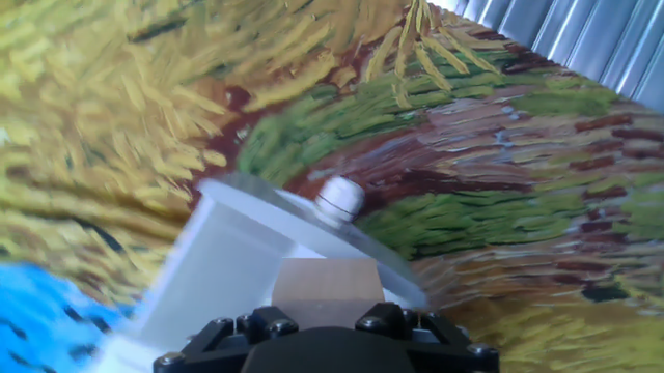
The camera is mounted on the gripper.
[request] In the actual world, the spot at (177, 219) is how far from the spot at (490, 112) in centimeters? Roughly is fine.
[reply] 34
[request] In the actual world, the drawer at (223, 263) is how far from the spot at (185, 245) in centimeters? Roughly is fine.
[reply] 8
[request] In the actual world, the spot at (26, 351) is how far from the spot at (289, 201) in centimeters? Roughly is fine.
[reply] 37
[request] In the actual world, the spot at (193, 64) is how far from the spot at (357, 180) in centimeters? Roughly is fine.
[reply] 20
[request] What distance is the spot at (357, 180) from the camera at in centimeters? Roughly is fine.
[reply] 49
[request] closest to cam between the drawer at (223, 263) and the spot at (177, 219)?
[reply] drawer at (223, 263)
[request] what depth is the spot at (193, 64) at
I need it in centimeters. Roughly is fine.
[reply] 47
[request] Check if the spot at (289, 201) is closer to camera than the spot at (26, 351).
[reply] yes
